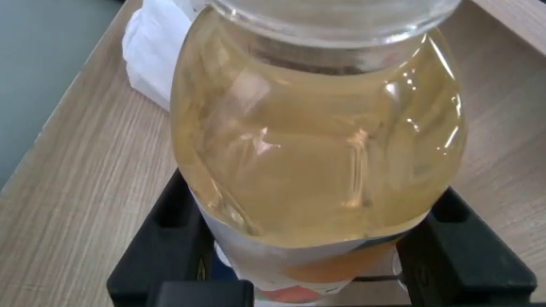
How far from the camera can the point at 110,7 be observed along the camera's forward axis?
158.3cm

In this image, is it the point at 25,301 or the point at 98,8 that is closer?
the point at 25,301

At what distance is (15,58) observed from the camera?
3.629 ft

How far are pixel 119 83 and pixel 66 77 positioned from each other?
3.622ft

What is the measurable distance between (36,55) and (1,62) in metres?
0.125

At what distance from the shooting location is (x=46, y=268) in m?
0.184

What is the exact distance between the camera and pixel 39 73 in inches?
44.38

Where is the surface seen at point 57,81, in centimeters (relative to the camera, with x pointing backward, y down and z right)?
(-114.9, -27.2, -81.8)

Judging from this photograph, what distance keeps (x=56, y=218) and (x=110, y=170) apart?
5.4 cm

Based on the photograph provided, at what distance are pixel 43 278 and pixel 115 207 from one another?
2.45 inches

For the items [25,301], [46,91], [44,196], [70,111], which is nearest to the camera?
[25,301]

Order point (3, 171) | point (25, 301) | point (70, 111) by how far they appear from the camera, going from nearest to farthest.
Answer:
point (25, 301), point (70, 111), point (3, 171)

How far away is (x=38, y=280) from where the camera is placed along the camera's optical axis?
0.178 m

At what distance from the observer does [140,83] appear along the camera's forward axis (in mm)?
305

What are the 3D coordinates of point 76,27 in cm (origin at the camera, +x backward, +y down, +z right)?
(-136.3, -56.7, -88.7)

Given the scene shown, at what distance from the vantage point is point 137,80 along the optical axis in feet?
1.002

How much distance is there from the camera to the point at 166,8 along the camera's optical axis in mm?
271

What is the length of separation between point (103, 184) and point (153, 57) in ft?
0.419

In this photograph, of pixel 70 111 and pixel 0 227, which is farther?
pixel 70 111

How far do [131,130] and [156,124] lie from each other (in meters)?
0.027

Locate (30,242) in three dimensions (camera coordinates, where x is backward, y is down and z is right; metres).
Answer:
(-0.188, 0.055, -0.149)

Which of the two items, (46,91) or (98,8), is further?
(98,8)

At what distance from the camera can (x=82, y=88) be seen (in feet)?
0.925
